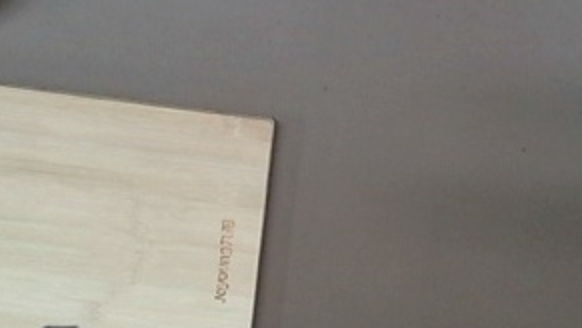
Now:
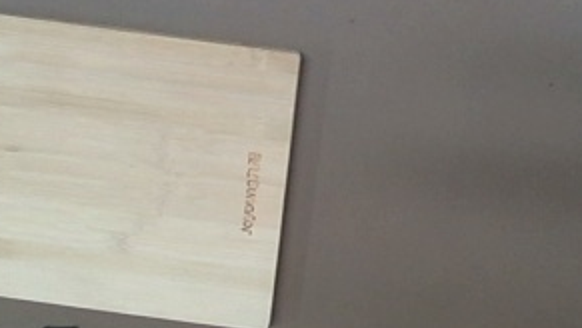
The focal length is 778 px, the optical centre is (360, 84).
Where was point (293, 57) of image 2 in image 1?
[266, 124]
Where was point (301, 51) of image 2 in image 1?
[274, 117]
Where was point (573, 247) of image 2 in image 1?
[549, 313]
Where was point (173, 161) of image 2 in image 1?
[146, 228]
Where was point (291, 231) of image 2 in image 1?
[265, 298]
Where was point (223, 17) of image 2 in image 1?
[197, 84]
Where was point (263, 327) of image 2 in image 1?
out of view
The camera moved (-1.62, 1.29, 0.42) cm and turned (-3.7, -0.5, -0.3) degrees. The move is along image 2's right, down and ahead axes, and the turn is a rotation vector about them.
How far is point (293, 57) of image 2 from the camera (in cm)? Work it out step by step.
Same point in image 1: (266, 124)
Lens distortion: small
Corrected for the turn = (266, 124) rotated by (3.7, 0.5, 0.3) degrees = (273, 73)
Shift in x = 273 - 293 = -20 px
Pixels from centre = 273 - 360 = -87 px
Depth = (focal length · move right - pixels from centre · move ahead) / shift = (778 · (-1.62) - (-87) · 0.42) / (-20) = (-1260.36 - (-36.54)) / (-20) = -1223.82 / (-20) = 61.2 cm
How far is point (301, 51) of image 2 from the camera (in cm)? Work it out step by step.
Same point in image 1: (274, 117)
Lens distortion: small
Corrected for the turn = (274, 117) rotated by (3.7, 0.5, 0.3) degrees = (281, 66)
Shift in x = 281 - 301 = -20 px
Pixels from centre = 281 - 360 = -79 px
Depth = (focal length · move right - pixels from centre · move ahead) / shift = (778 · (-1.62) - (-79) · 0.42) / (-20) = (-1260.36 - (-33.18)) / (-20) = -1227.18 / (-20) = 61.4 cm
